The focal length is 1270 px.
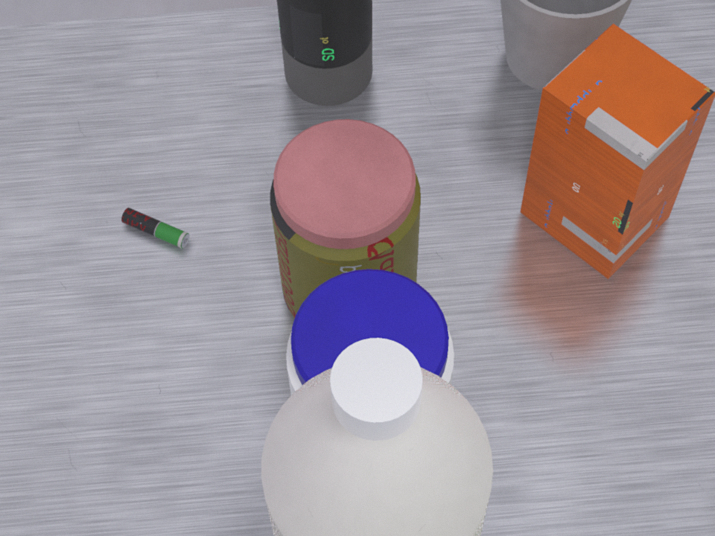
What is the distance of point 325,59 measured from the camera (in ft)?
2.655

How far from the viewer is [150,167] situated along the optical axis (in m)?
0.831

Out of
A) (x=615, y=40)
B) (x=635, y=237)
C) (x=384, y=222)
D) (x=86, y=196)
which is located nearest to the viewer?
(x=384, y=222)

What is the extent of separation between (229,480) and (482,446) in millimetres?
279

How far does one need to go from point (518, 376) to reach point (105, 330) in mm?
250

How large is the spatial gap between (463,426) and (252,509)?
27.9 centimetres

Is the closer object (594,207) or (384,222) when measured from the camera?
(384,222)

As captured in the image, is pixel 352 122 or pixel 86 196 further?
pixel 86 196

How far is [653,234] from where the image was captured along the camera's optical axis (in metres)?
0.800

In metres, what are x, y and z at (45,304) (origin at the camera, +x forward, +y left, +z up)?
(0.782, 0.192, -0.023)

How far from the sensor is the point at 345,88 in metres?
0.841

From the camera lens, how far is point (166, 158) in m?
0.834

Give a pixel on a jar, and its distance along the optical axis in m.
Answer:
(343,206), 0.667 m

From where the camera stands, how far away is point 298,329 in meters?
0.600

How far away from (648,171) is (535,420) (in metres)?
0.160

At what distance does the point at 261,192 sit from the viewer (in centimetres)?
82.0

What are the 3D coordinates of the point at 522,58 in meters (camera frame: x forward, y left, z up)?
(0.833, -0.108, 0.137)

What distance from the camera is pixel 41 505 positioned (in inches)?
28.35
